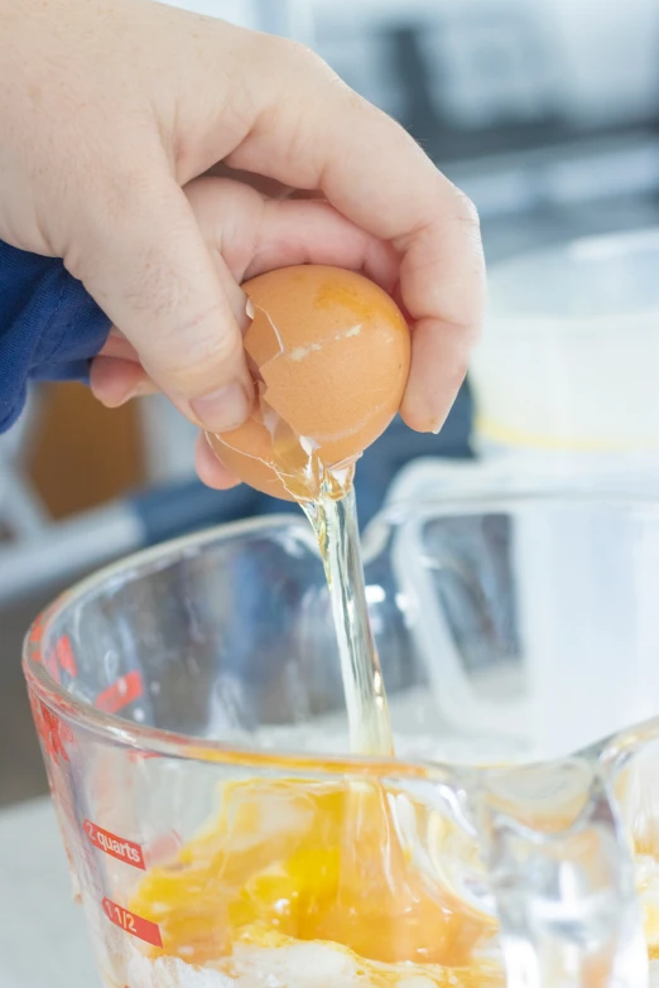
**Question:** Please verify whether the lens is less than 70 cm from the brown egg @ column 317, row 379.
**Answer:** yes

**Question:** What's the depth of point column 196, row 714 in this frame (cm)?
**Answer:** About 49.2 cm.

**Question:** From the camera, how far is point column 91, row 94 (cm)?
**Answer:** That's 37.6 cm.

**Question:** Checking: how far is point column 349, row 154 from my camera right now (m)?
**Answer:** Around 0.419 m.

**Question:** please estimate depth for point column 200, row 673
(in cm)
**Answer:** It's 49.3 cm away.

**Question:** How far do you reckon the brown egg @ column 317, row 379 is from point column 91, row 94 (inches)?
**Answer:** roughly 3.2 in

